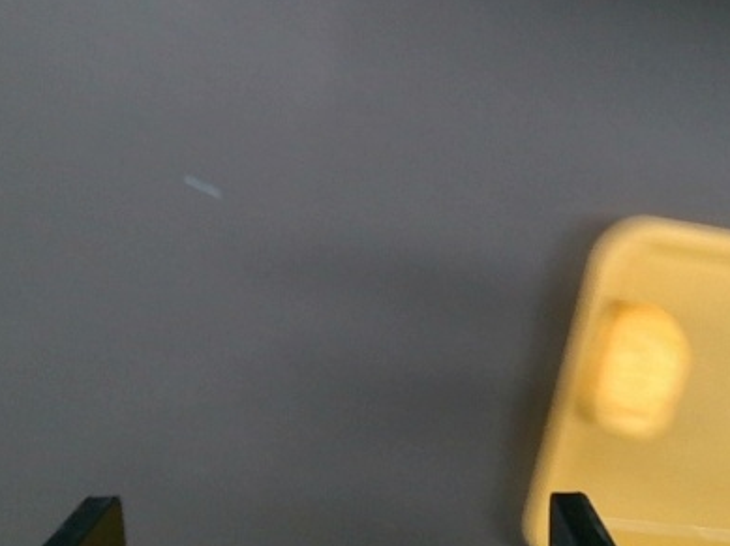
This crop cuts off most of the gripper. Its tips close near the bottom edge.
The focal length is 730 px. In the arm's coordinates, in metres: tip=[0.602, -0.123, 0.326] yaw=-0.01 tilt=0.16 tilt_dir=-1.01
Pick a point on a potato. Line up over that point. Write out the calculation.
Potato: at (635, 366)
Spot straight below the gripper: (326, 251)
Gap right in the image ≈ 0.203 m
Gap up in the image ≈ -0.079 m
Image right, in the arm's axes = (cos(yaw), sin(yaw)) = (cos(-0.01), sin(-0.01)) = (1.000, -0.010)
Image up, in the arm's axes = (-sin(yaw), cos(yaw)) = (0.010, 1.000)
Move = gap right · image right + gap up · image up = 0.203 · (1.000, -0.010) + (-0.079) · (0.010, 1.000) = (0.202, -0.081) m
New position = tip + move = (0.602, -0.123) + (0.202, -0.081) = (0.804, -0.204) m
Distance to move = √(0.202² + (-0.081)²) = 0.218 m
Lined up before the move (within 0.02 m)? 0.218 ≥ 0.02, so no
